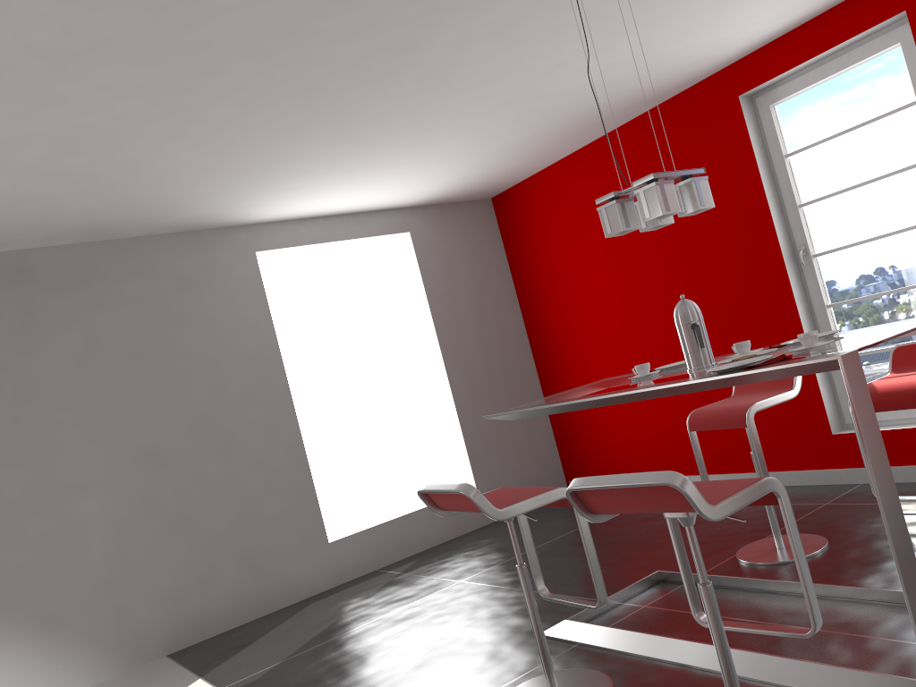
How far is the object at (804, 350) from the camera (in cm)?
254.9
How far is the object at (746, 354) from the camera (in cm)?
300.6
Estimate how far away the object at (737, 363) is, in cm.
256.0
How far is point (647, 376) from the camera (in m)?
3.285
